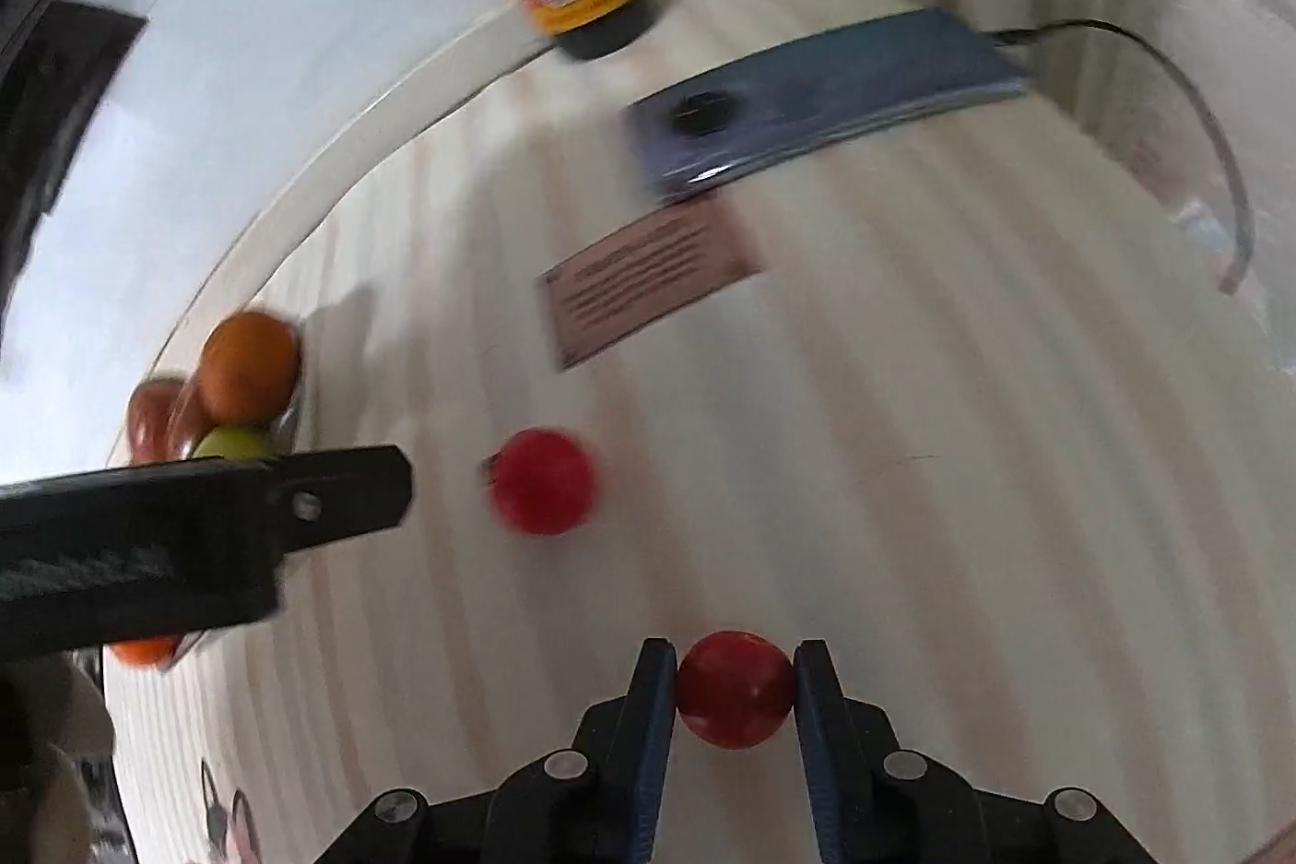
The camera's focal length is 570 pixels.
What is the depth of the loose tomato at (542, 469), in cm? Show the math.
True size ≈ 3.0 cm
Edges: (542, 428), (542, 537)
Size in the image = 537 - 428 = 109 px
Distance = focal length · true size / size in the image = 570 · 3.0 / 109 = 15.7 cm
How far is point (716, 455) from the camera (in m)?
0.158
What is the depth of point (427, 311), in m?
0.213
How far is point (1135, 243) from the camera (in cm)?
13.4
